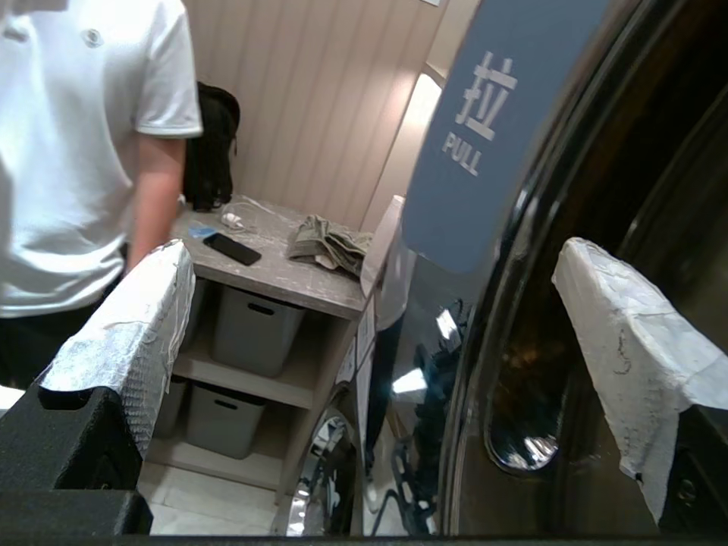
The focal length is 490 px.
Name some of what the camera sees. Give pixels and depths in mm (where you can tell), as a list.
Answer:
- dryer door (657, 132)
- white shirt (23, 144): 678 mm

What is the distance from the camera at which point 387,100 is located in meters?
1.51

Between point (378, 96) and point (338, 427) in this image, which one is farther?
point (378, 96)

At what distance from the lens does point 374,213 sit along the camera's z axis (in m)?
1.67

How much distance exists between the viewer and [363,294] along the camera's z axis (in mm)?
1359

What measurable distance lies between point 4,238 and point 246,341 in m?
0.83

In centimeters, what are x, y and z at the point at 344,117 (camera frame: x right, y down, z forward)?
(-6.4, -48.2, 153.1)

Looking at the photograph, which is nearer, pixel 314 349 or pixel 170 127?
pixel 170 127

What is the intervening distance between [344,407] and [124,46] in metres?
0.83

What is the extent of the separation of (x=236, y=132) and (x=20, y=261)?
900 mm

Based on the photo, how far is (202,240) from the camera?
51.77 inches

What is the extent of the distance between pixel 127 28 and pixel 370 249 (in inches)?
31.43

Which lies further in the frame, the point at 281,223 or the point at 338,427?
the point at 281,223

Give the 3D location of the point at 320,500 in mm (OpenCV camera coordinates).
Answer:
(-103, 525, 1132)

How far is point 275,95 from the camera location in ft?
4.87

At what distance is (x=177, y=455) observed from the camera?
64.89 inches

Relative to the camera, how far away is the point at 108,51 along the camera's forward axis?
2.190 ft

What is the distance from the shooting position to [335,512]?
0.99m
